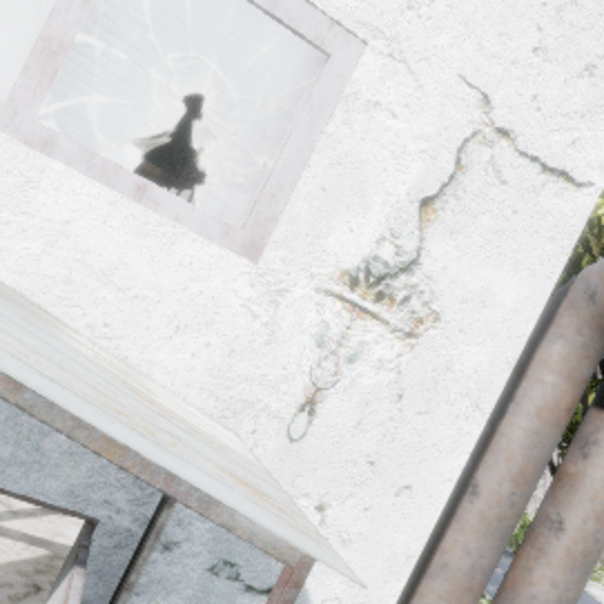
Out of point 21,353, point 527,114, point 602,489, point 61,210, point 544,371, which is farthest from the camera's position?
point 602,489

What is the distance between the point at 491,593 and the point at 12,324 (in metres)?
16.0

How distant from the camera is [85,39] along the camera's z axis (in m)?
15.5

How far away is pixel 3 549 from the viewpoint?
753cm

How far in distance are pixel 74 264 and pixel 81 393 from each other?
135 cm

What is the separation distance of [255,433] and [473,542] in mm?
2270

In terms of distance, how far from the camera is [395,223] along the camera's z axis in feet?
13.4

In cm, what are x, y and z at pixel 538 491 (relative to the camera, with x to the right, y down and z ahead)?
(1128, 908, 3383)

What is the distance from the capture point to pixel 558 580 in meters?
5.65

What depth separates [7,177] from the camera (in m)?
3.32

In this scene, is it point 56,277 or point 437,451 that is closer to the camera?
point 56,277

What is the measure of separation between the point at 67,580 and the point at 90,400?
136 cm

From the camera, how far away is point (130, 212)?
140 inches

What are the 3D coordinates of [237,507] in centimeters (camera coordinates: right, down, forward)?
(-21, 66, 228)

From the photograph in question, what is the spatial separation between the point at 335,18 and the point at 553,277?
211 cm

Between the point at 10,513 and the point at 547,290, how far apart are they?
269 inches

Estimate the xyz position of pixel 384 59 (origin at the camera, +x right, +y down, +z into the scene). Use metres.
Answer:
(0.45, -1.31, 3.90)

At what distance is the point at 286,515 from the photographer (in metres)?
2.69

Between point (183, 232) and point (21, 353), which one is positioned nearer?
point (21, 353)

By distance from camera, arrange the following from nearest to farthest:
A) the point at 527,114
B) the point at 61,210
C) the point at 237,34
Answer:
1. the point at 61,210
2. the point at 527,114
3. the point at 237,34

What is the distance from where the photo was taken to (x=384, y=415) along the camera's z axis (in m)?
4.27

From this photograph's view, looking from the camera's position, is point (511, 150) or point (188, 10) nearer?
point (511, 150)

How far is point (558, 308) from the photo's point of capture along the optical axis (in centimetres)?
539
